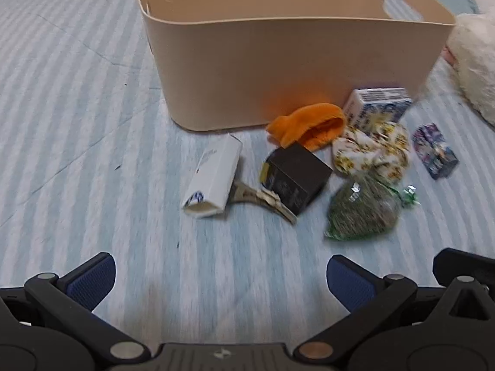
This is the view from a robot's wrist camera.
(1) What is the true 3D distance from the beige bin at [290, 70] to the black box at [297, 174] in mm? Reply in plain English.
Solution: That's roughly 78 millimetres.
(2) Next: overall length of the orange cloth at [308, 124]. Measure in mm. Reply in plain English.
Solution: I make the orange cloth at [308, 124] about 65 millimetres.
